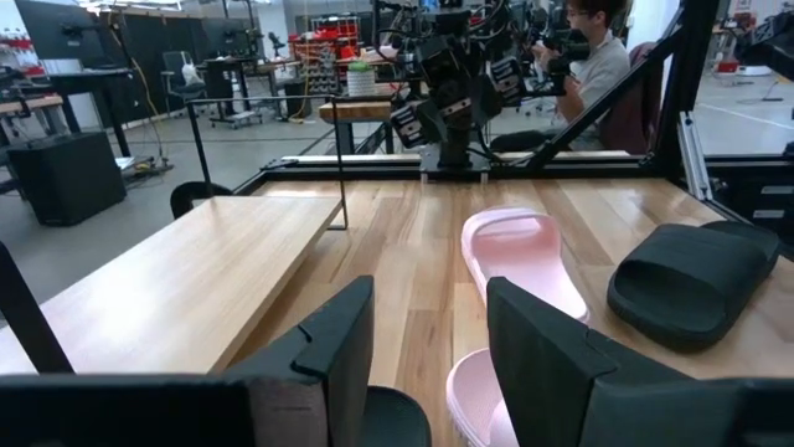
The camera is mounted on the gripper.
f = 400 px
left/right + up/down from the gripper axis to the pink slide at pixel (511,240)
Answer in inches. right: 4.4 inches / down: 4.3 inches
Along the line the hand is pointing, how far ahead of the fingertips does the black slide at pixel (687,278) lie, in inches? 8.2 inches
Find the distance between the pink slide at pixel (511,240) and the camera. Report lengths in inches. 17.4 inches
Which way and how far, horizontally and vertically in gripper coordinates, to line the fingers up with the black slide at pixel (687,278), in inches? right: 9.2 inches / down: 4.0 inches
